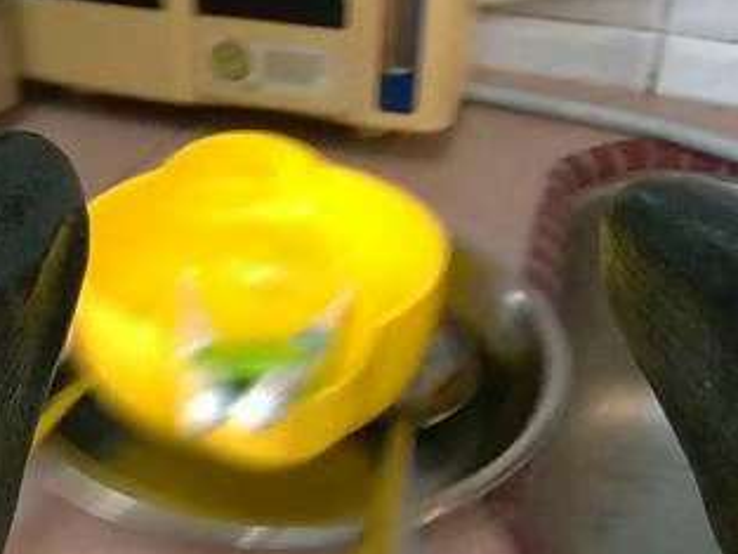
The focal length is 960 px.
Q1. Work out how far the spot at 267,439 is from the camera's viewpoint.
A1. About 21.2cm

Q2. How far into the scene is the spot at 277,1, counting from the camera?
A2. About 39.7cm

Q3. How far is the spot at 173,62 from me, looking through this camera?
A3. About 42.1cm

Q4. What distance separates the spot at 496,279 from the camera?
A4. About 30.8cm

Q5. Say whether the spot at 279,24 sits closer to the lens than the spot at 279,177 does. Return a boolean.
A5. False

